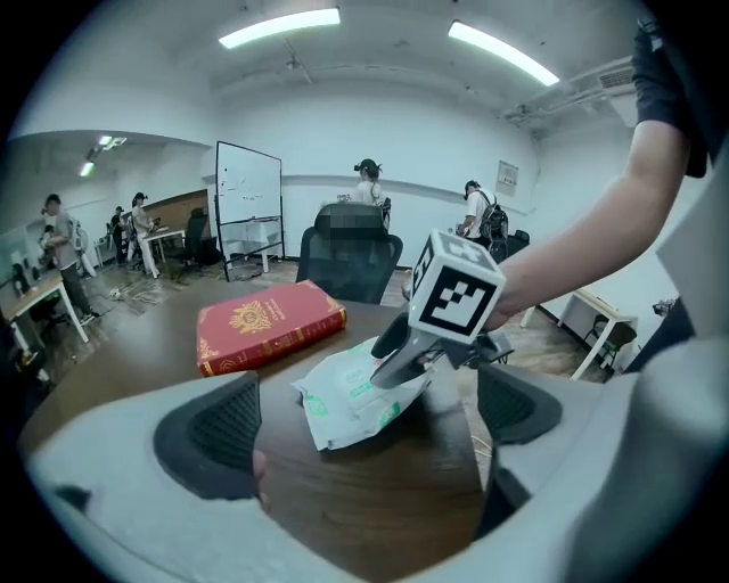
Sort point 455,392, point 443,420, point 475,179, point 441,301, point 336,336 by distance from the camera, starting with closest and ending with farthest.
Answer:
point 441,301 < point 443,420 < point 455,392 < point 336,336 < point 475,179

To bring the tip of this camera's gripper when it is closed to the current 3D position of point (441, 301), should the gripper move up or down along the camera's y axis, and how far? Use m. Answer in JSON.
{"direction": "up", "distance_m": 0.043}

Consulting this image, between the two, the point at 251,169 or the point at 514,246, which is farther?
the point at 514,246

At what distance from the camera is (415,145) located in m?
2.142

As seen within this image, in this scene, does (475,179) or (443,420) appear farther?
(475,179)

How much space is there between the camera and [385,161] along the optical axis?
7.493 ft

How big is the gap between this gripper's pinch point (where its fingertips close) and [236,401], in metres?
0.088

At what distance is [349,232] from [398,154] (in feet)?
7.632

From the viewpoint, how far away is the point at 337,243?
0.849m

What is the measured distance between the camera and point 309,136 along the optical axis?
6.859ft

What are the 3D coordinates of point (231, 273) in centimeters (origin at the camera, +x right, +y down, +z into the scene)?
(-224.0, -24.3, 237.1)

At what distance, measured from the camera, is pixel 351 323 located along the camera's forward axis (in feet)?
1.295

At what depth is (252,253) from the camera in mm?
2148

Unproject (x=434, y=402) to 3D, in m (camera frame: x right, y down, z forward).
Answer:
(0.102, 0.178, 0.231)

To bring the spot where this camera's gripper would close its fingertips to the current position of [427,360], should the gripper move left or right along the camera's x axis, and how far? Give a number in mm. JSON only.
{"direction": "right", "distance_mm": 53}

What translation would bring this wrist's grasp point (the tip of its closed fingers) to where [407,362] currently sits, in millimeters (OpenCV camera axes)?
(33, 26, 63)

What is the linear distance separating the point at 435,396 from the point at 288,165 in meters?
3.324

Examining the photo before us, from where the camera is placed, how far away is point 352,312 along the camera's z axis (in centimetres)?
43.8

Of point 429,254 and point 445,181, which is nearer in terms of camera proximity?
point 429,254

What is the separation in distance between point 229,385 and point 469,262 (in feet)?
0.572

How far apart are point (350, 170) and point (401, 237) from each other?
1.387m

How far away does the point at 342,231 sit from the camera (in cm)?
83.7

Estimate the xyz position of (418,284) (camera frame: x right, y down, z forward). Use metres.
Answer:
(0.043, -0.004, 0.145)

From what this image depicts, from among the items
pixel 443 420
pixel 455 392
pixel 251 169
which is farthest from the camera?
pixel 251 169

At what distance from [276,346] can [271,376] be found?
0.050 metres

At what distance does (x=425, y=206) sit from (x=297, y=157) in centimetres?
223.5

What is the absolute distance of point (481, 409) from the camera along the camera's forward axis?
88 mm
